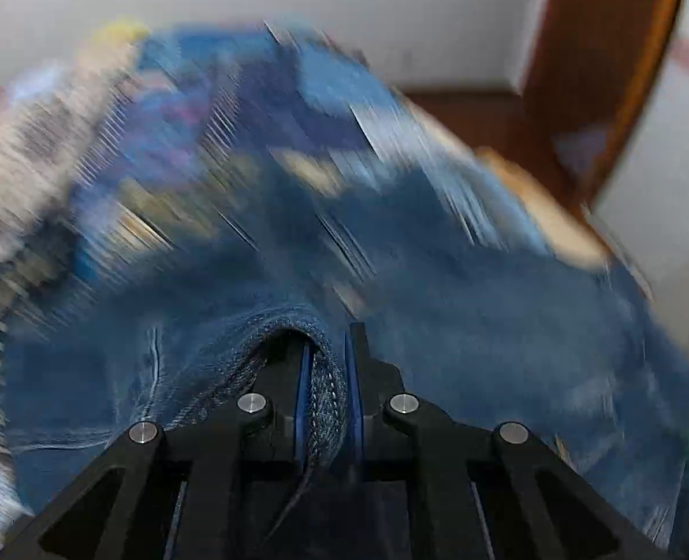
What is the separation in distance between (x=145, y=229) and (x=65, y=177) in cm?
23.7

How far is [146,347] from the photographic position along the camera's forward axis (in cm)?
19.1

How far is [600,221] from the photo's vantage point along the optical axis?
104.7 cm

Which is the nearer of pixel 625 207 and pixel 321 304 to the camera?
pixel 321 304

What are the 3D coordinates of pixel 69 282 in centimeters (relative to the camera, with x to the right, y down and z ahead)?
(-21.0, 0.8, 21.2)

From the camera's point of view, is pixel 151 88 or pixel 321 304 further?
pixel 151 88

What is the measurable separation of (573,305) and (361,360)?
261mm

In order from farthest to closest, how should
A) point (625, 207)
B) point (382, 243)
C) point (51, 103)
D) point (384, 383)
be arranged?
point (625, 207) > point (51, 103) > point (382, 243) > point (384, 383)

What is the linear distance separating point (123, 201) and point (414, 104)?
168.6 centimetres

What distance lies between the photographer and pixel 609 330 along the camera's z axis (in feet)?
0.817

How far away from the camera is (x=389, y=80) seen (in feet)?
5.014

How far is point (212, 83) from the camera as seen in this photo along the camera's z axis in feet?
1.328

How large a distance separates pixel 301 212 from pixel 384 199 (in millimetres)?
77

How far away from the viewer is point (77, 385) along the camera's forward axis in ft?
0.567

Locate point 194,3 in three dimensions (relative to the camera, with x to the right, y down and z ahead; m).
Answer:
(-0.527, -0.963, 0.883)

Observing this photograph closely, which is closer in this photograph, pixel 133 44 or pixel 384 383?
pixel 384 383

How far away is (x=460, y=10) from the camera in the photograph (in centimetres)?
130.8

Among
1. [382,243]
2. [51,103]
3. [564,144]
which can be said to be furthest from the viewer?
[564,144]

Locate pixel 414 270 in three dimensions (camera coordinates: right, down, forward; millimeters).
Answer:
(54, -7, 269)

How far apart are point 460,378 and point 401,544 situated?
0.117 metres

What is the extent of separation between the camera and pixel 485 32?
146.6 cm

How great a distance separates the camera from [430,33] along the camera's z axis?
137.9 cm

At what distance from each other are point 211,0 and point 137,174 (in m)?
1.093
